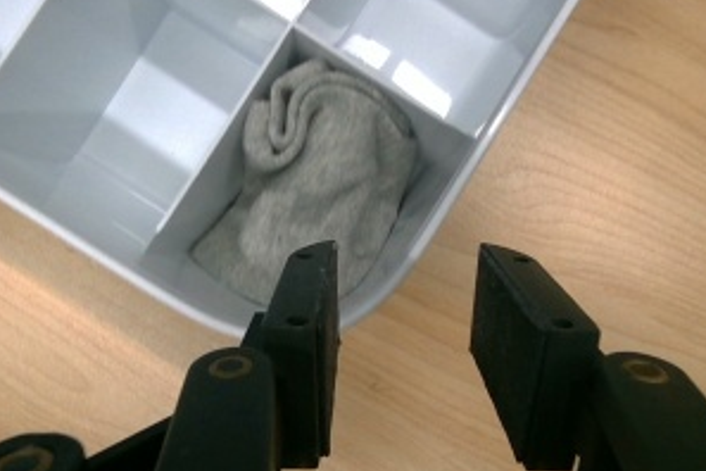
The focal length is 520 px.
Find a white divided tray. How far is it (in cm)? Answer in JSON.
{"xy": [74, 89], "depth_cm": 17.8}
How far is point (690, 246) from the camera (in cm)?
20.9
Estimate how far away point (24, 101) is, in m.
0.161
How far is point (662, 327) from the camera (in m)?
0.207
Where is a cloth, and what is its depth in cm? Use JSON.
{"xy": [329, 141], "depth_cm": 15.7}
